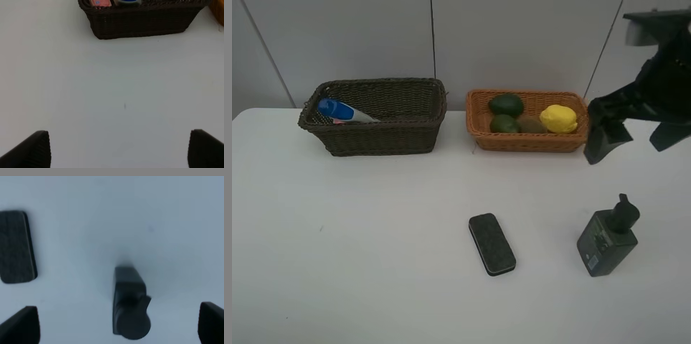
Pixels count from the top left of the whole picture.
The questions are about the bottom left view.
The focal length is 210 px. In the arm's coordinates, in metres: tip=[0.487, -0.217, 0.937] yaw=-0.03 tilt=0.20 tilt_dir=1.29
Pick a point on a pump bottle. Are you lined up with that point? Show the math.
Pump bottle: at (129, 305)
Going straight down, the gripper lands at: (106, 255)
Offset right in the picture ≈ 0.017 m
Offset up in the picture ≈ -0.028 m
Picture right, in the arm's axes = (cos(yaw), sin(yaw)) = (cos(-0.03), sin(-0.03)) = (1.000, -0.030)
Picture up, in the arm's axes = (-sin(yaw), cos(yaw)) = (0.030, 1.000)
Move = offset right × picture right + offset up × picture up = 0.017 × (1.000, -0.030) + (-0.028) × (0.030, 1.000) = (0.016, -0.029) m
Target = tip + move = (0.487, -0.217) + (0.016, -0.029) = (0.503, -0.246) m
Length of the move = √(0.016² + (-0.029)²) = 0.033 m
Lined up (within 0.02 m)? 0.033 ≥ 0.02, so no
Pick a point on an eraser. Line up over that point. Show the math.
Eraser: at (15, 245)
Going straight down, the gripper lands at: (106, 255)
Offset right in the picture ≈ -0.131 m
Offset up in the picture ≈ 0.016 m
Picture right, in the arm's axes = (cos(yaw), sin(yaw)) = (cos(-0.03), sin(-0.03)) = (1.000, -0.030)
Picture up, in the arm's axes = (-sin(yaw), cos(yaw)) = (0.030, 1.000)
Move = offset right × picture right + offset up × picture up = -0.131 × (1.000, -0.030) + 0.016 × (0.030, 1.000) = (-0.131, 0.020) m
Target = tip + move = (0.487, -0.217) + (-0.131, 0.020) = (0.356, -0.197) m
Length of the move = √((-0.131)² + 0.020²) = 0.133 m
Lined up before moving (within 0.02 m)? 0.133 ≥ 0.02, so no
